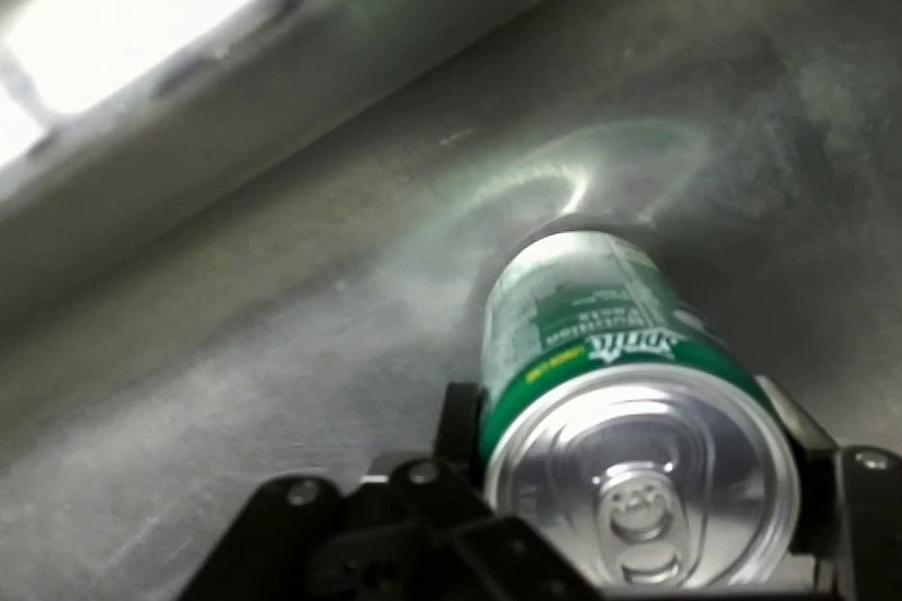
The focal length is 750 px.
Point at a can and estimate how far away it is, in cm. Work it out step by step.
Pixel: (638, 457)
Endpoints: (484, 403), (771, 413)
Size in the image = √((771 − 484)² + (413 − 403)²) = 287 px
Real size ≈ 5.0 cm
Distance from the camera = focal length × real size / size in the image = 750 × 5.0 / 287 = 13.1 cm
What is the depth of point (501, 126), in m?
0.200
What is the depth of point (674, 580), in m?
0.137
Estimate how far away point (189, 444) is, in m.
0.234
